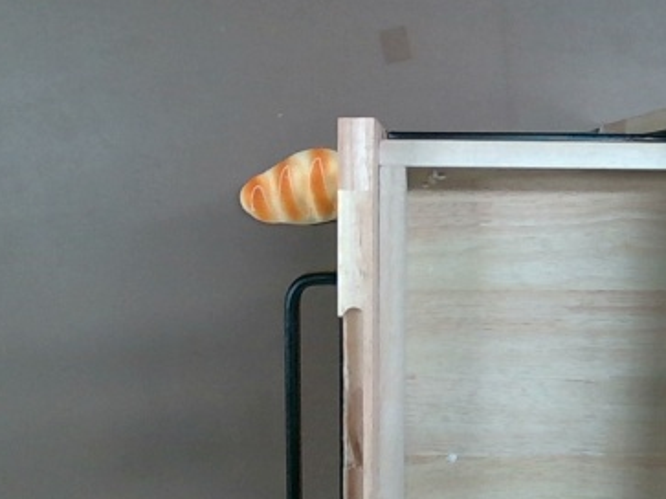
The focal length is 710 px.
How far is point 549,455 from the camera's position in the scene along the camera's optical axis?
43.0cm

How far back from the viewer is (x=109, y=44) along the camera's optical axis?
648 mm

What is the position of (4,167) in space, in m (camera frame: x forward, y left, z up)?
(0.671, 0.296, 0.074)

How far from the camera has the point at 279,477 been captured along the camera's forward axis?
67.1 cm

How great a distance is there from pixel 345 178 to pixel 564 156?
0.112m

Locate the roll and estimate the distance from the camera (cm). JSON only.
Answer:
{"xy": [288, 188], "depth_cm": 60.6}

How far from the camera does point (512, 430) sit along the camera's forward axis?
0.430 meters

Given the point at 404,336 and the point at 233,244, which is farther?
the point at 233,244

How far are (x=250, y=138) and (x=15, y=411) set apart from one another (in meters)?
0.343

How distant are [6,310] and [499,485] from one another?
0.485 metres

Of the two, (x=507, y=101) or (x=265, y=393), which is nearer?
(x=507, y=101)

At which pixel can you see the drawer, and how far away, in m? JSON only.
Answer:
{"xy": [573, 358], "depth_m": 0.421}

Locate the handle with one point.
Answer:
[292, 415]

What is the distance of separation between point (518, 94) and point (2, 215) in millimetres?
478

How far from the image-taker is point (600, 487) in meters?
0.428

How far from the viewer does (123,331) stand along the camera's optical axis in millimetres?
674

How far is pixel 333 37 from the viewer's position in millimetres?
624

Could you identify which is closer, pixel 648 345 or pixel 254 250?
pixel 648 345

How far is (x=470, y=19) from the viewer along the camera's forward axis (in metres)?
0.609

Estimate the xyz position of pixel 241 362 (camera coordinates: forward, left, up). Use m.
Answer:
(0.664, 0.083, -0.104)
